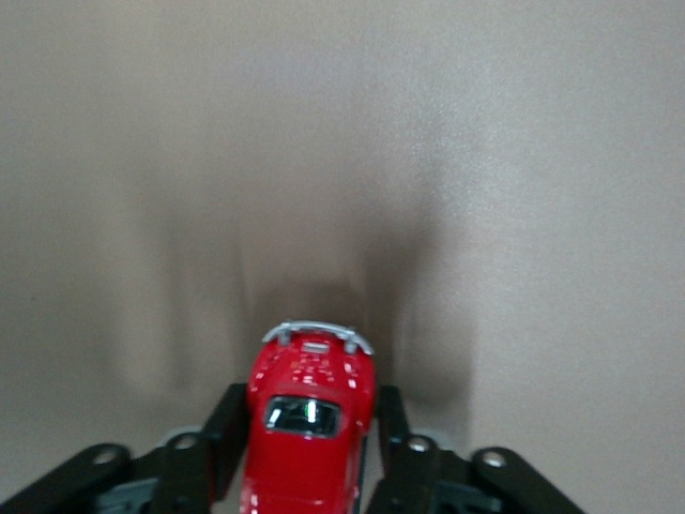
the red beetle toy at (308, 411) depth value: 127 mm
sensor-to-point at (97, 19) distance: 147 mm
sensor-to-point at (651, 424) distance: 153 mm
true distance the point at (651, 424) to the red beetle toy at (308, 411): 129 mm
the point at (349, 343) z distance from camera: 141 mm
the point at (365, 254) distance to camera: 152 mm
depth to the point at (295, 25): 142 mm
